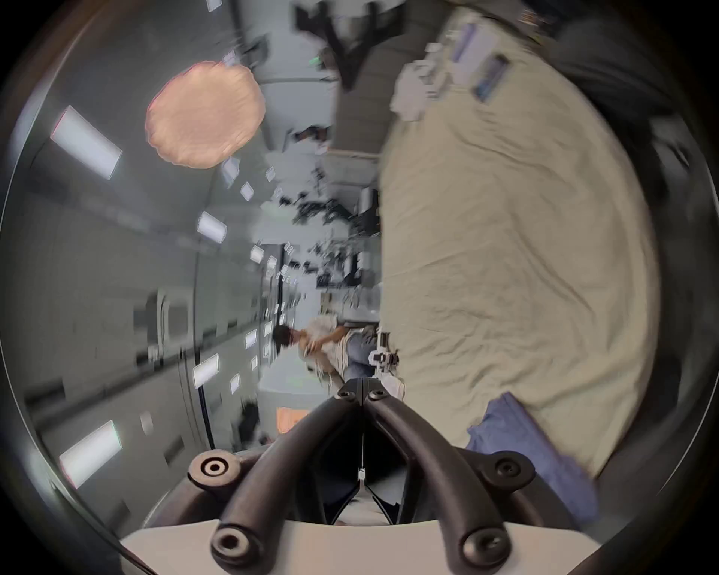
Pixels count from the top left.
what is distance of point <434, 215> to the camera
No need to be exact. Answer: Approximately 62 cm.
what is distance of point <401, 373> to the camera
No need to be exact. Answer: Approximately 81 cm.
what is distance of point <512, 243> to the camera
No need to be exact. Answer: Approximately 32 cm.
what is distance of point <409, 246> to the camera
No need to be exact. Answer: Approximately 83 cm.
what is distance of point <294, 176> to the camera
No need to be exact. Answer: Approximately 325 cm.
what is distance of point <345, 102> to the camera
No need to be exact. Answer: Approximately 81 cm.
